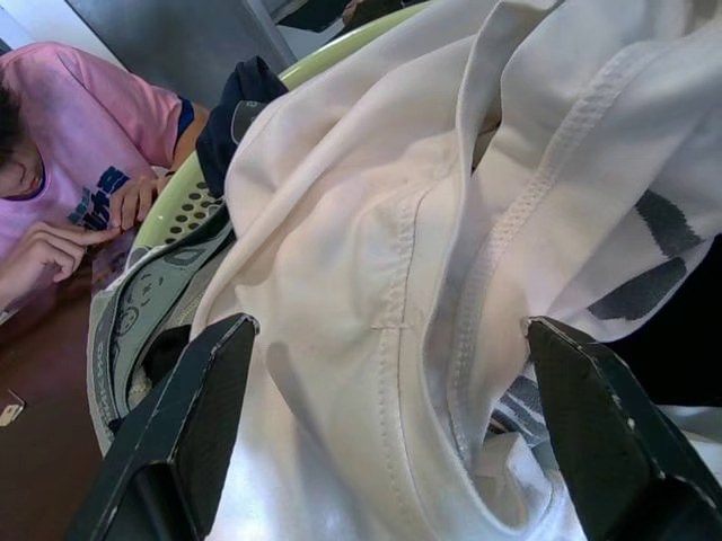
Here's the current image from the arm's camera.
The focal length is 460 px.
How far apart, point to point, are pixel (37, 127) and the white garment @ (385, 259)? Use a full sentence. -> The actual distance between pixel (37, 127) and the white garment @ (385, 259) is close to 763 mm.
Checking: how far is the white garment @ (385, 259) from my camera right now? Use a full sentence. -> The distance between the lens and the white garment @ (385, 259) is 115 mm.
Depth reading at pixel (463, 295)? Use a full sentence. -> In this image, the depth of pixel (463, 295) is roughly 110 mm.
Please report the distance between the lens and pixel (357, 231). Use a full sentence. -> The distance from the camera to pixel (357, 231) is 126 mm.
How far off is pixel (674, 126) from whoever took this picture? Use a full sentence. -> The distance from the camera to pixel (674, 126) is 95 mm.
